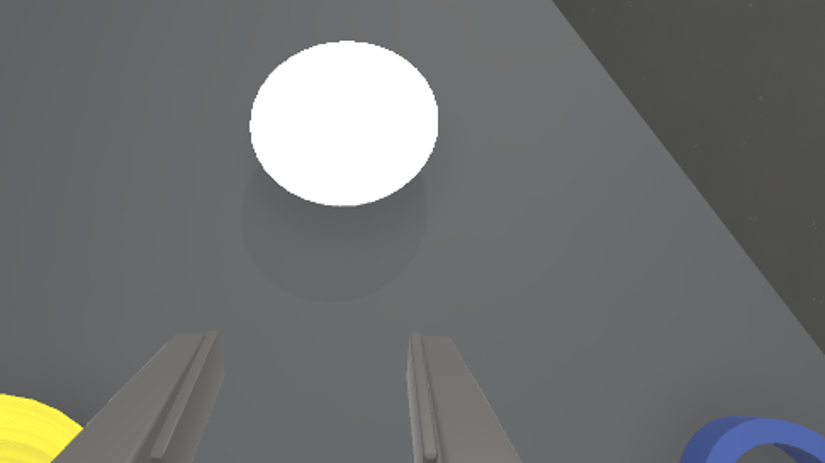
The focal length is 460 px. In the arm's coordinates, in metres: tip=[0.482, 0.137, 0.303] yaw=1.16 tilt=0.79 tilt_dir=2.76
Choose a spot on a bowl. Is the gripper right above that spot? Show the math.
Bowl: at (343, 122)
Spot straight below the gripper: (360, 368)
Gap right in the picture: about -0.017 m
Gap up in the picture: about 0.186 m
Picture right, in the arm's axes = (cos(yaw), sin(yaw)) = (cos(1.16), sin(1.16)) = (0.399, 0.917)
Picture up, in the arm's axes = (-sin(yaw), cos(yaw)) = (-0.917, 0.399)
Move = gap right * picture right + gap up * picture up = -0.017 * (0.399, 0.917) + 0.186 * (-0.917, 0.399) = (-0.177, 0.059) m
Target = tip + move = (0.482, 0.137) + (-0.177, 0.059) = (0.305, 0.196) m
Length of the move = sqrt((-0.177)^2 + 0.059^2) = 0.187 m
Lined up (within 0.02 m)? 0.187 >= 0.02, so no
